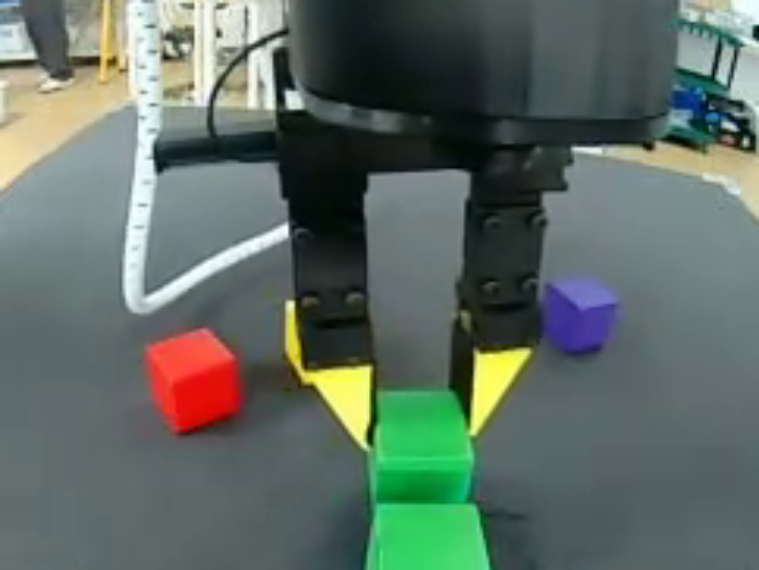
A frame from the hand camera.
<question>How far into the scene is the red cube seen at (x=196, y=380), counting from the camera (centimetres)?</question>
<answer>27.3 cm.</answer>
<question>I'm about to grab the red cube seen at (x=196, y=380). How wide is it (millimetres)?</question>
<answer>36 mm.</answer>
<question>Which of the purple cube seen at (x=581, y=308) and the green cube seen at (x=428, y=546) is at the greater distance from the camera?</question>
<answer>The purple cube.</answer>
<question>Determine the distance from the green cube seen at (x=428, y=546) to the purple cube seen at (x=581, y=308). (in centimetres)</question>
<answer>20.6 cm.</answer>
